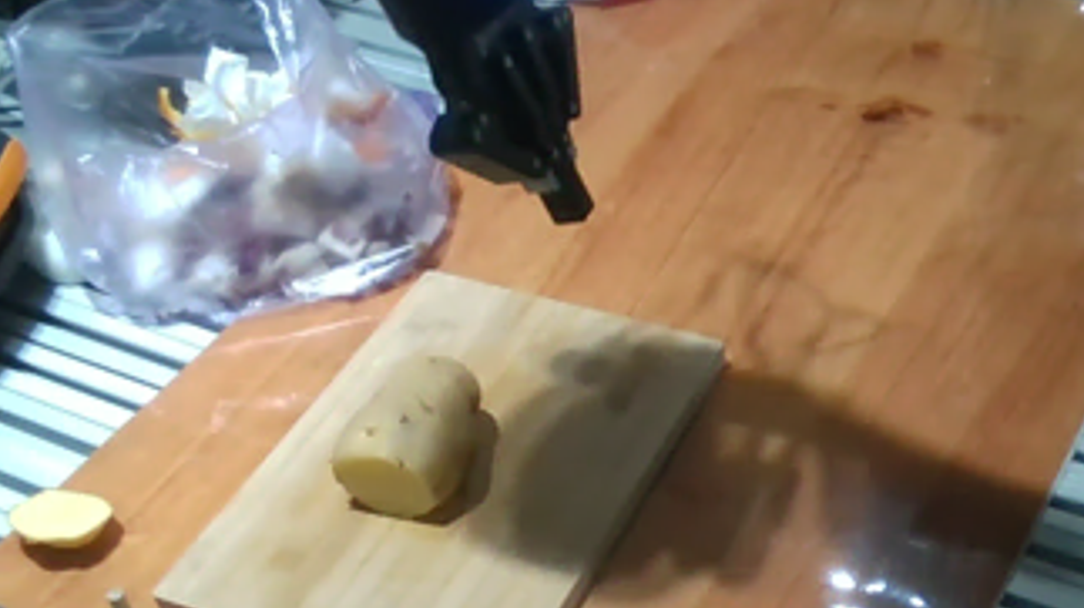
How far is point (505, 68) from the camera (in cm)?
76.2
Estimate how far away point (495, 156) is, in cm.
76.8
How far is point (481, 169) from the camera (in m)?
0.781
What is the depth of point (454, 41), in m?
0.744
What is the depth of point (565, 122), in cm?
81.8
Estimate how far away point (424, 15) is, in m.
0.732
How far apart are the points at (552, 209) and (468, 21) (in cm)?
12.1
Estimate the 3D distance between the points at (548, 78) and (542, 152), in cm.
3.8
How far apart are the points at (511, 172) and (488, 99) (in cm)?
3.8
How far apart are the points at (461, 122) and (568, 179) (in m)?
0.089
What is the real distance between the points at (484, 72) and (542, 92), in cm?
4.3
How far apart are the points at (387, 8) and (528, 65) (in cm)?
7.8
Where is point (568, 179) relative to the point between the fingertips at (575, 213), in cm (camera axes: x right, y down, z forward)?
-0.2, -1.6, -1.2
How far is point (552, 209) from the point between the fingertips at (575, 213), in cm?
2.1
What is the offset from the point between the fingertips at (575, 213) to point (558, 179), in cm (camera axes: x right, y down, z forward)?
-0.5, -1.2, -2.9
